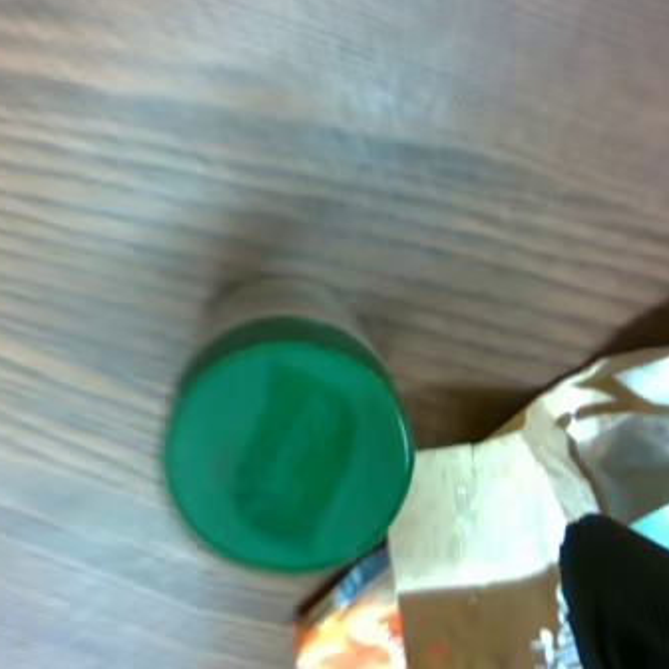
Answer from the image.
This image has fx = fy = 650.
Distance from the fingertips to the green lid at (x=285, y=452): 6.9 centimeters.
